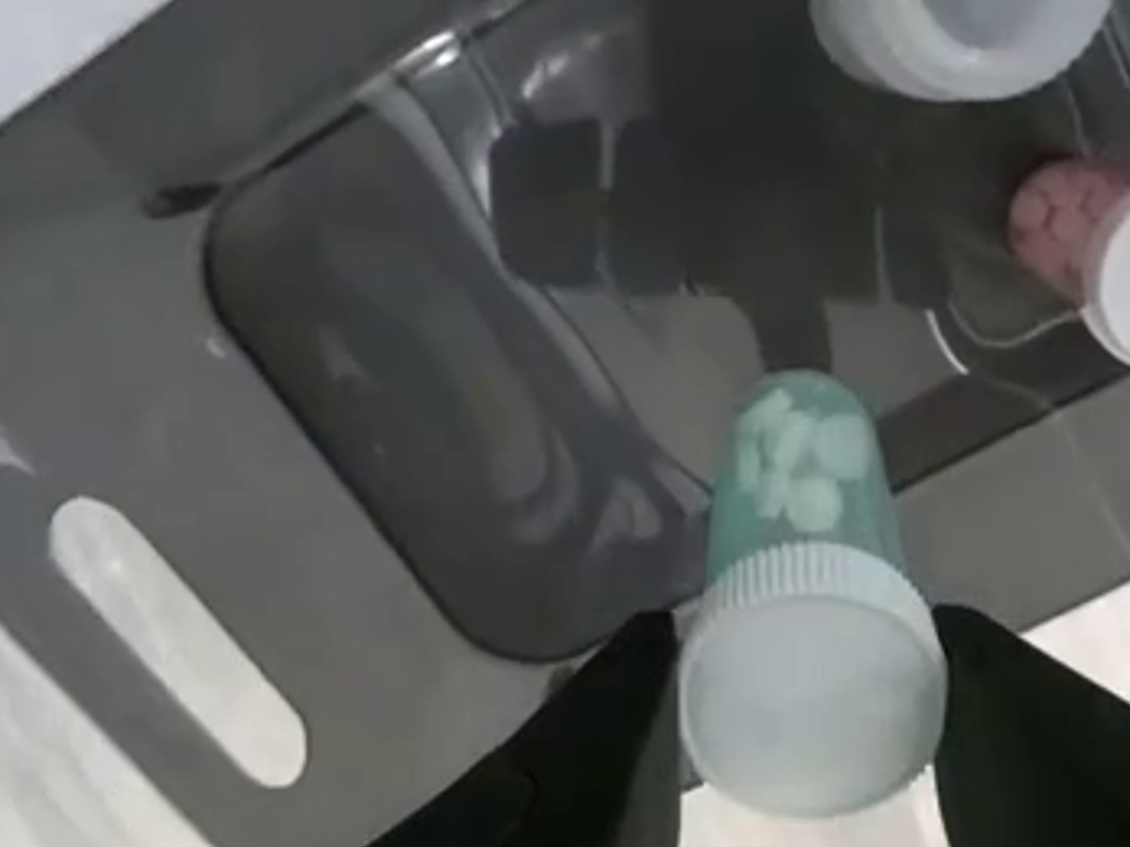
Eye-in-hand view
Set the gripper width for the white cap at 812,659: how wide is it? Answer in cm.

About 2.3 centimetres.

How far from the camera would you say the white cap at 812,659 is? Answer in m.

Roughly 0.093 metres from the viewpoint.

